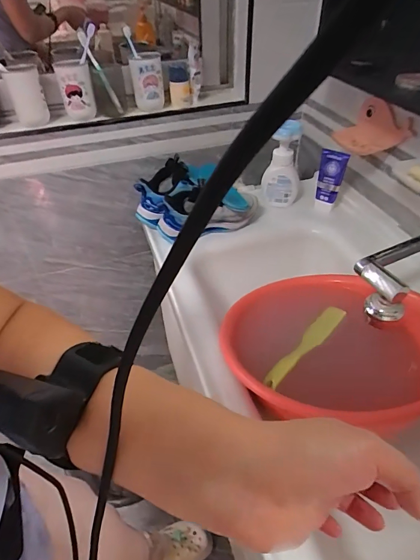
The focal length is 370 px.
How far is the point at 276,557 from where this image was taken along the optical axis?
37.4 cm

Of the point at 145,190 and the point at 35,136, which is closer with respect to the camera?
the point at 145,190

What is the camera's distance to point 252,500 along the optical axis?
17.2 cm

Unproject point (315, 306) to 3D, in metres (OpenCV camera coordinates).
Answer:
(0.196, 0.048, 0.691)

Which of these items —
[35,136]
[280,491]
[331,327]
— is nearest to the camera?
[280,491]

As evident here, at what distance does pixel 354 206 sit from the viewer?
88.7cm

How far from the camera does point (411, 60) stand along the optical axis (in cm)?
67.3

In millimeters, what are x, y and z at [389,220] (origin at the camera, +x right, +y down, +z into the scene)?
(396, -132, 820)

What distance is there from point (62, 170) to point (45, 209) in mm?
118

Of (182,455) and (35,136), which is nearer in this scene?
(182,455)

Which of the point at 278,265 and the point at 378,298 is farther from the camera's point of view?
the point at 278,265

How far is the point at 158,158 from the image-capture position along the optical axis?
1.009 m

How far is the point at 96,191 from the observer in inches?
39.64

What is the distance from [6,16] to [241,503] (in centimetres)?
197.8

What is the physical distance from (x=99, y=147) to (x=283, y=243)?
0.518 meters

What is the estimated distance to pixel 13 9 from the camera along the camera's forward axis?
156.8cm

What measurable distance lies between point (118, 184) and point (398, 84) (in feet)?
2.259

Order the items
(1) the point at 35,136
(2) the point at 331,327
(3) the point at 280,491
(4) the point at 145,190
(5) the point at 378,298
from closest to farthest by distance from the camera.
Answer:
(3) the point at 280,491 < (5) the point at 378,298 < (2) the point at 331,327 < (4) the point at 145,190 < (1) the point at 35,136

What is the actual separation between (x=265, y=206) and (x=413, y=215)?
1.059 feet

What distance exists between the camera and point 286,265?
32.04 inches

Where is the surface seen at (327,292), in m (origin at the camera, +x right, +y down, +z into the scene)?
(0.234, 0.024, 0.737)

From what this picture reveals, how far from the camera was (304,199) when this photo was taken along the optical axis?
913mm

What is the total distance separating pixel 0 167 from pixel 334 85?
0.829 metres
